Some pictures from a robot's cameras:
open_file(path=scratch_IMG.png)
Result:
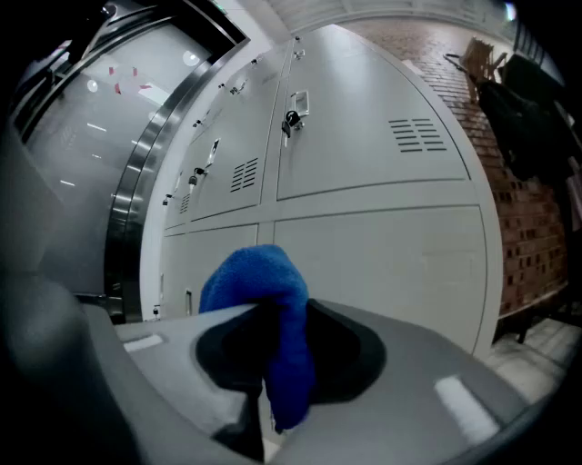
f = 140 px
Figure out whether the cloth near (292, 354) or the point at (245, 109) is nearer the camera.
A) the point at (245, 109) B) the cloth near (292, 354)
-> B
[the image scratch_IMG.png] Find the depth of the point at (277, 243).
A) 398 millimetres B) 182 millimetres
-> B
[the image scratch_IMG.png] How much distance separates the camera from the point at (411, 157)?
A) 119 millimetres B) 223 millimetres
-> A
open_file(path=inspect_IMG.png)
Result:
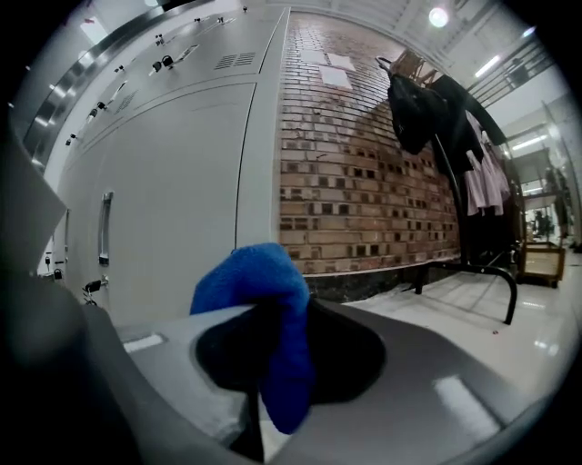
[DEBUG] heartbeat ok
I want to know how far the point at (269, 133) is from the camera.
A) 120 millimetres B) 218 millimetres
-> A
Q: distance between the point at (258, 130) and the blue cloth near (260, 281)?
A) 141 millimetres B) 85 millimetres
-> A
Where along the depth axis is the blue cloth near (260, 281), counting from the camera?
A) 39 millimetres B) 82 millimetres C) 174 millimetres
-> B
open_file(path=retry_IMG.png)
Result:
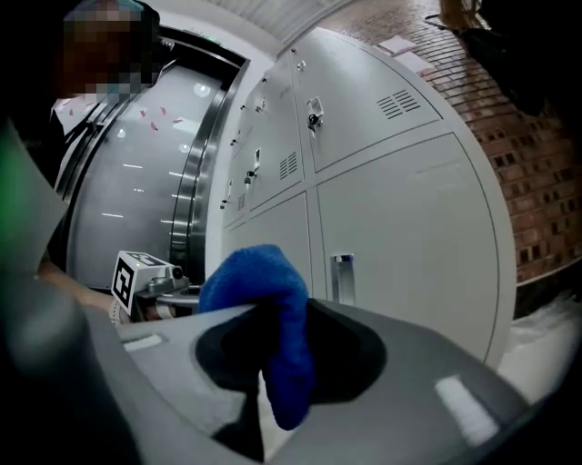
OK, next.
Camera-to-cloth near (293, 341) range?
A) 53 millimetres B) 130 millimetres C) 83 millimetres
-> C
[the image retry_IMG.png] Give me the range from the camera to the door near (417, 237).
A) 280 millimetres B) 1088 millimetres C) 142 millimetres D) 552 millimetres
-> C
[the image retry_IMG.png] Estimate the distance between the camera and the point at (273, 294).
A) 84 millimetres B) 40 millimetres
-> A
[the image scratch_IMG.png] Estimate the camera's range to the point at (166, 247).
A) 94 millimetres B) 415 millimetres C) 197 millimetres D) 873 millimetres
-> B
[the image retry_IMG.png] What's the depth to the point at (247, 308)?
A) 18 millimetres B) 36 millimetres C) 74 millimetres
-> C
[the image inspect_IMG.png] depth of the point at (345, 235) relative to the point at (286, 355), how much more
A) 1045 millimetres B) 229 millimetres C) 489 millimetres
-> C
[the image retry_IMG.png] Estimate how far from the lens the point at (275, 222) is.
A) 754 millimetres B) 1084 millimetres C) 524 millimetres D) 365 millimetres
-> D
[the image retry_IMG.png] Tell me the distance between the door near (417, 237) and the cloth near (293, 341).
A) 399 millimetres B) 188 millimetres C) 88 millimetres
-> B
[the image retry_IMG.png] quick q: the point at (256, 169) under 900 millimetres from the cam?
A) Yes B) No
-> A
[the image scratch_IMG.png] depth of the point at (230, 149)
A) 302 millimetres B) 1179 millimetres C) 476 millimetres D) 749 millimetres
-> A
